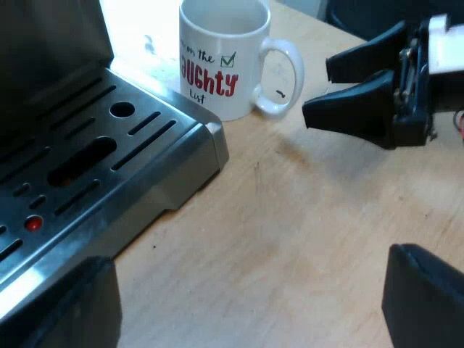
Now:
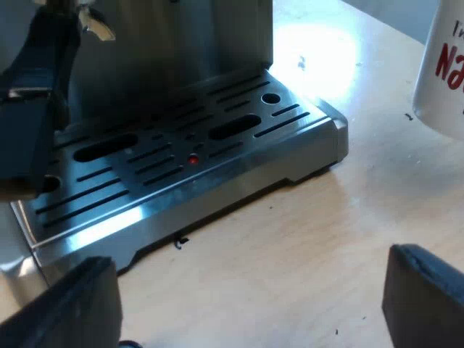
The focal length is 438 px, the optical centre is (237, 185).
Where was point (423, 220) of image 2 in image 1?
[323, 215]
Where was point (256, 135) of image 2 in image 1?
[114, 166]
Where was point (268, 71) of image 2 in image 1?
[110, 70]
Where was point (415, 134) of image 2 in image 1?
[292, 113]
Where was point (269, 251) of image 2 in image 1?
[165, 308]
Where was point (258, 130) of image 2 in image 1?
[115, 158]
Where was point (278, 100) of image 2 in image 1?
[133, 110]
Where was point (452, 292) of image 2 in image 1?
on the gripper
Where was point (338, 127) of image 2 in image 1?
[212, 131]
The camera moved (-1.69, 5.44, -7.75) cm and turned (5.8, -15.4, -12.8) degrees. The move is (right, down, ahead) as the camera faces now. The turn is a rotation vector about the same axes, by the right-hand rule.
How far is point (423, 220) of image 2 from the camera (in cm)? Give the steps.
Match in image 1: (323, 215)
Lens distortion: small
Without the rotation = (323, 215) rotated by (-5.8, 15.4, 12.8) degrees = (441, 299)
Disparity in y = 299 - 220 = 79 px
Pixels from centre = 299 - 185 = 114 px
Depth = (focal length * move down - pixels from centre * move ahead) / disparity = (438 * 5.44 - 114 * (-7.75)) / 79 = (2382.72 - (-883.5)) / 79 = 3266.22 / 79 = 41.3 cm
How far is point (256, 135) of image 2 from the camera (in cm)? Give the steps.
Match in image 1: (114, 166)
Lens distortion: small
Without the rotation = (114, 166) rotated by (-5.8, 15.4, 12.8) degrees = (236, 197)
Disparity in y = 197 - 135 = 62 px
Pixels from centre = 197 - 185 = 12 px
Depth = (focal length * move down - pixels from centre * move ahead) / disparity = (438 * 5.44 - 12 * (-7.75)) / 62 = (2382.72 - (-93)) / 62 = 2475.72 / 62 = 39.9 cm
